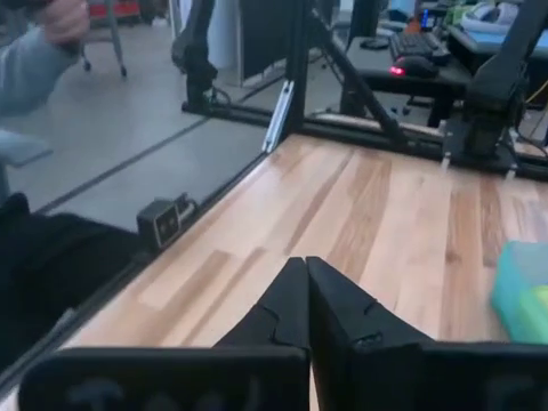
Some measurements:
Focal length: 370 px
Checking pixel x=249, y=335 against pixel x=377, y=48, the farther from the camera turns out to be pixel x=377, y=48.
Measured in 3D, the distance from pixel x=146, y=217 to pixel x=394, y=97 is 92cm.
For pixel x=292, y=16 versus pixel x=288, y=136, closer to the camera is pixel x=292, y=16.
